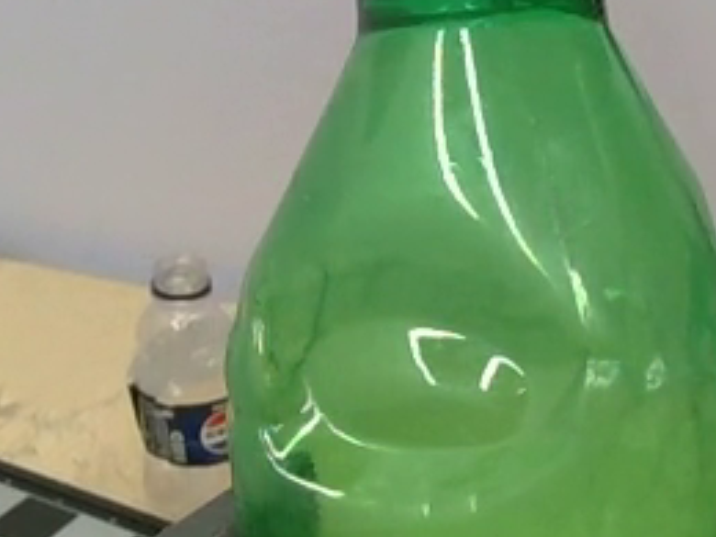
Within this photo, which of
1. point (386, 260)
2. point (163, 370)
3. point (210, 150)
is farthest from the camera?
point (210, 150)

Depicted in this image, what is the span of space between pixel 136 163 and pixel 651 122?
31.65 inches

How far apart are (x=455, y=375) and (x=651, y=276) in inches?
0.81

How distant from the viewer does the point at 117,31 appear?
0.84 m

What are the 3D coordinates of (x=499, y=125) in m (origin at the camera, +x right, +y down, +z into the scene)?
(0.013, -0.013, 0.099)

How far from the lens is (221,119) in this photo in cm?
84.1

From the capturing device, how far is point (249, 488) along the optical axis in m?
0.11

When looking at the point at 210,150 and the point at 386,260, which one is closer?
the point at 386,260

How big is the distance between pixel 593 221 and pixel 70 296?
0.82 metres

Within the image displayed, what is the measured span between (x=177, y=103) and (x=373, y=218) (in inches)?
30.32

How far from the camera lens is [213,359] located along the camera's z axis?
603mm

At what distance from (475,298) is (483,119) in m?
0.02

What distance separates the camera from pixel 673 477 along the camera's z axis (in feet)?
0.32

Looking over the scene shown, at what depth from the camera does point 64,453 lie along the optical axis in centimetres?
70.0

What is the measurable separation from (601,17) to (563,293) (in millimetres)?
31

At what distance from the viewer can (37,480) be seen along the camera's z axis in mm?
645

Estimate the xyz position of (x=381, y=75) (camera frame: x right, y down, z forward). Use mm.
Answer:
(3, -18, 104)

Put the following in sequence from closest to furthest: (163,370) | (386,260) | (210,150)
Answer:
(386,260), (163,370), (210,150)

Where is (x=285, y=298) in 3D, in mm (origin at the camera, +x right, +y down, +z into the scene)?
(-6, 3, 105)

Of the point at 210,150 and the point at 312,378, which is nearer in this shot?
the point at 312,378

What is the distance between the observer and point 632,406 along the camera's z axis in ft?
0.31

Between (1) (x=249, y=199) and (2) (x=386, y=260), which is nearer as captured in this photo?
(2) (x=386, y=260)

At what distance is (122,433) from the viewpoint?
718mm
